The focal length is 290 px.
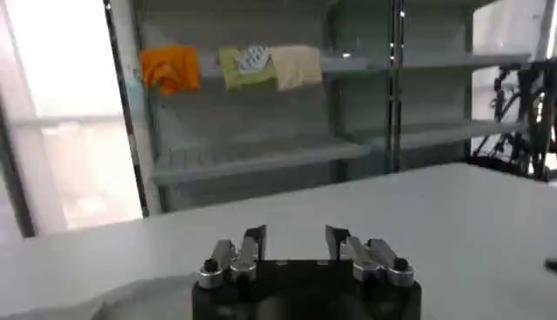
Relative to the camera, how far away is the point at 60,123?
1.418 m

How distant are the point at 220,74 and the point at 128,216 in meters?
1.036

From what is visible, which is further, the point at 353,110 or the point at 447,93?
the point at 447,93

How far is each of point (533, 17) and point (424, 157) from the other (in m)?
1.274

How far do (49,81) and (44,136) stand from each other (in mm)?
269

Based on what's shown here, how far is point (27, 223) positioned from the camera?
57.65 inches

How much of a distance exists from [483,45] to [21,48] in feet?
8.538

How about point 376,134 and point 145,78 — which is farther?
point 376,134

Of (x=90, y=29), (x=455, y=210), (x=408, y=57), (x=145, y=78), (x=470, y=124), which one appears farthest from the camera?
(x=470, y=124)

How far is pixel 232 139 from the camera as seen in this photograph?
1.445 metres

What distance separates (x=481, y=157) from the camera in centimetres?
166.6

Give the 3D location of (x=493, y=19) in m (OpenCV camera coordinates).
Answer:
(1.389, -0.938, 1.853)

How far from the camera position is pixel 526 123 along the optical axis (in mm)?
1643

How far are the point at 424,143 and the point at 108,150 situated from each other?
1585 mm

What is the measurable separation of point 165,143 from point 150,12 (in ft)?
1.899

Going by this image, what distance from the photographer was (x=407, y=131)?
1522 millimetres

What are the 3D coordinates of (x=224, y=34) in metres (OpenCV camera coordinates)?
(-0.261, -0.619, 1.369)

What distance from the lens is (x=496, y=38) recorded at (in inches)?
74.06

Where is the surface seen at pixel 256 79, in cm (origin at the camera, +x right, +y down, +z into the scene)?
(-8.4, -30.3, 103.6)

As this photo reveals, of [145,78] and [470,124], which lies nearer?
[145,78]

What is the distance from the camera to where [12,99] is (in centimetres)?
135.0

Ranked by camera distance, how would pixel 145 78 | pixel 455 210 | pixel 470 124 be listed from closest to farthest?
pixel 455 210
pixel 145 78
pixel 470 124

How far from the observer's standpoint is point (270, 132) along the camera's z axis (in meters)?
1.498
